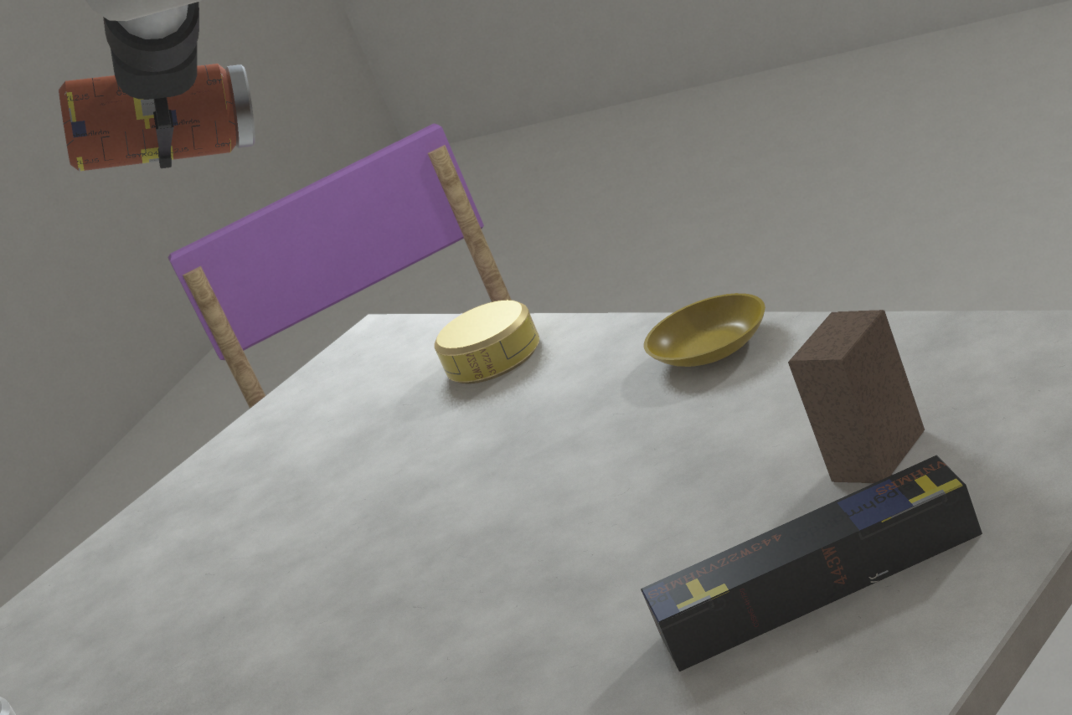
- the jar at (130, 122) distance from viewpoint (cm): 143
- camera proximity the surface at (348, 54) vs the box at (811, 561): box at (811, 561)
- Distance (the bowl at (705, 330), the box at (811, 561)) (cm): 42
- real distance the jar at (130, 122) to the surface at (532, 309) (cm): 277
